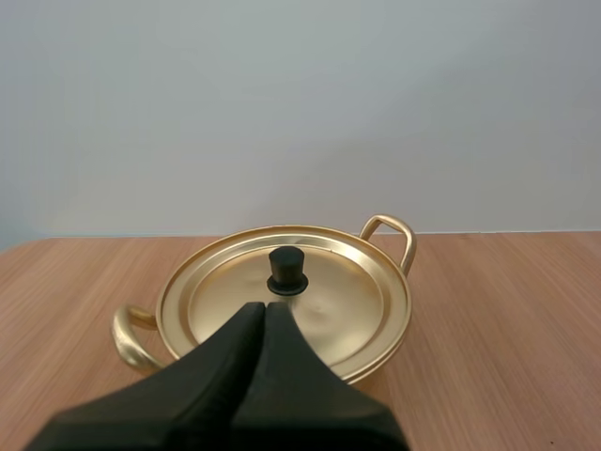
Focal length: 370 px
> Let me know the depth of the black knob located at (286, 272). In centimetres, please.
about 23.1 centimetres
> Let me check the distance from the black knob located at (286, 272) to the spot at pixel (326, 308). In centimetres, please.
about 3.4 centimetres
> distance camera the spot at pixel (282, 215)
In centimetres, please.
about 43.8 centimetres
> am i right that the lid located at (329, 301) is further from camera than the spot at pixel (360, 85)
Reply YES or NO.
NO
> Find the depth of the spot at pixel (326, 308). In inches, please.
about 9.0 inches
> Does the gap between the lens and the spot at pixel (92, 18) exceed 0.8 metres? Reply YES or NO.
NO
